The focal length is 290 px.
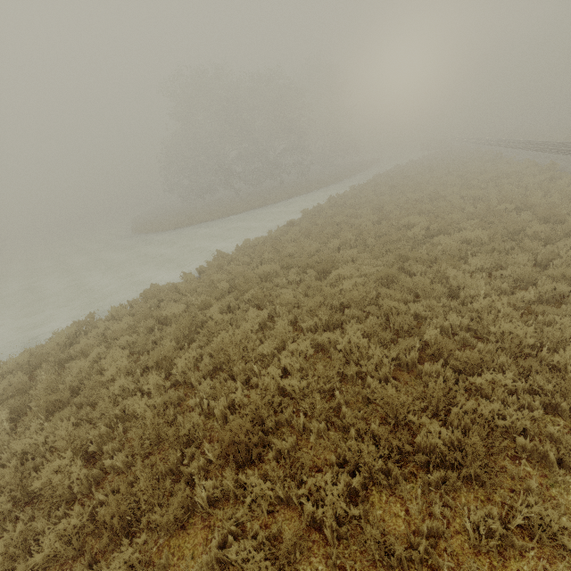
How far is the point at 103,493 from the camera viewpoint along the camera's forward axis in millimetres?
4156

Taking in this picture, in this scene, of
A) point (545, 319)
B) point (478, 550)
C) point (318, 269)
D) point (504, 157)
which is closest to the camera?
point (478, 550)

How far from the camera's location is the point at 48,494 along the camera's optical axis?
4.48 metres

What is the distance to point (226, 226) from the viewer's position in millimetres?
25609

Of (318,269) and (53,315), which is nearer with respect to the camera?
(318,269)

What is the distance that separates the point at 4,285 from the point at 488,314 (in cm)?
3201

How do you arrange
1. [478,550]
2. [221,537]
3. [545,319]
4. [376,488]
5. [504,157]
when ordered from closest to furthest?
1. [478,550]
2. [221,537]
3. [376,488]
4. [545,319]
5. [504,157]

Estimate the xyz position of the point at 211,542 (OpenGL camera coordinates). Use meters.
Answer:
(-0.93, -3.20, -3.56)

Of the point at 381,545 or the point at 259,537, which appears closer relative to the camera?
the point at 381,545

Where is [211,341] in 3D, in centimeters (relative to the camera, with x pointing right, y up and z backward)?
(-192, -146, -745)

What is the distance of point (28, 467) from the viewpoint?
471 cm

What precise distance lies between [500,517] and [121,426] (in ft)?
19.0

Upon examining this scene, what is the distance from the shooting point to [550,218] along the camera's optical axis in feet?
31.8

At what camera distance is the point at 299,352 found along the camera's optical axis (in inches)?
246

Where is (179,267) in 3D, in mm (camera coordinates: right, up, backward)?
(-6220, 1076, -16797)

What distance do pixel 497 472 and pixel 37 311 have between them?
19.3 m

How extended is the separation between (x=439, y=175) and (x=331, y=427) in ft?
73.0

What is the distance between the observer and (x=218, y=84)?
112 ft

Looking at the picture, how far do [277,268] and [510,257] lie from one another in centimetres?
707

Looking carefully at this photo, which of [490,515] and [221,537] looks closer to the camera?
[490,515]

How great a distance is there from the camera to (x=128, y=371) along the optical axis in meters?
6.91
